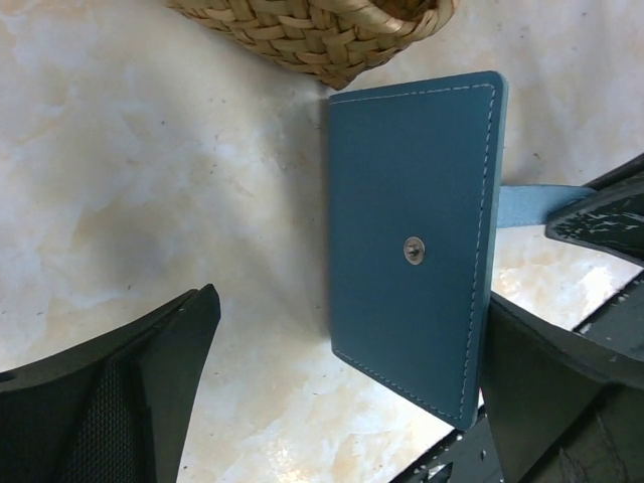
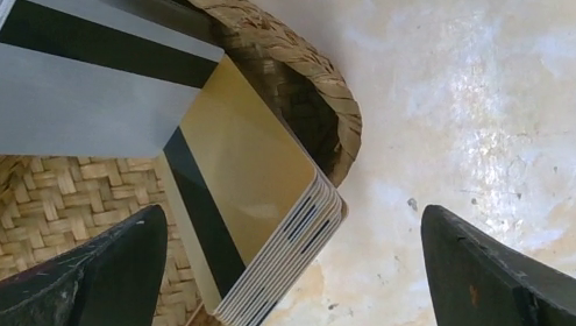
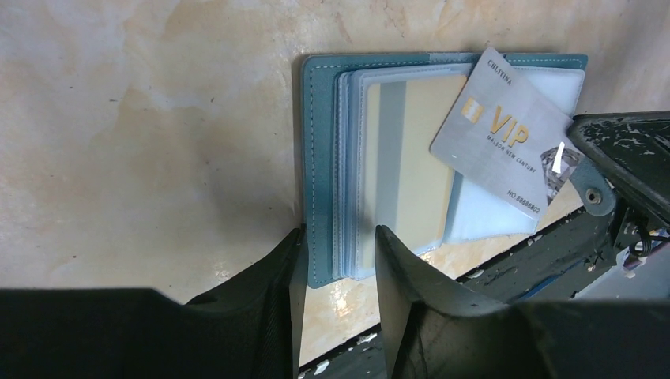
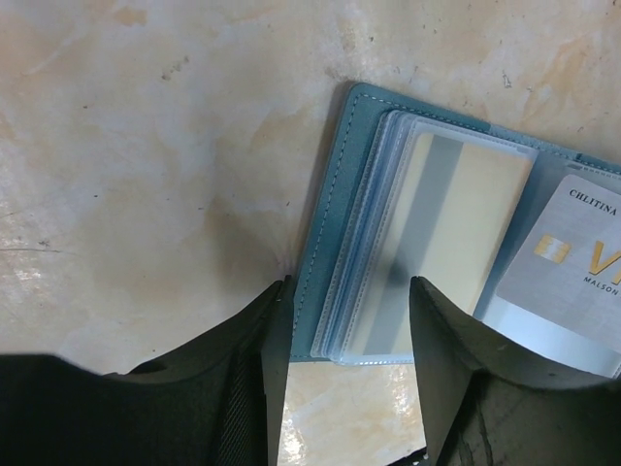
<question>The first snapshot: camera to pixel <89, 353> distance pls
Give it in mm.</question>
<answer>90 mm</answer>
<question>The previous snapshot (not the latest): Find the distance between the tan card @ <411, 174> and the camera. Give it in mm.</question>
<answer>154 mm</answer>
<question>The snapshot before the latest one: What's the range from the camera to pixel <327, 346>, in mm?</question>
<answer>196 mm</answer>
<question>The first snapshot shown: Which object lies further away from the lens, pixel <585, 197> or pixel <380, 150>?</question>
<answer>pixel <585, 197></answer>
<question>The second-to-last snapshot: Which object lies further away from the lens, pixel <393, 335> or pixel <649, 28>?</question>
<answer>pixel <649, 28></answer>
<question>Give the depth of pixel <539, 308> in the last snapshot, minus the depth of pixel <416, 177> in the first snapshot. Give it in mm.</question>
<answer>26 mm</answer>
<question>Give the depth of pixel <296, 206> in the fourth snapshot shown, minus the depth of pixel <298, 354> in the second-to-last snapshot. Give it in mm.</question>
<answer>34 mm</answer>
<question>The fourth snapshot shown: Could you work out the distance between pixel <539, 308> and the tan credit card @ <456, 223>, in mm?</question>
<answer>50 mm</answer>
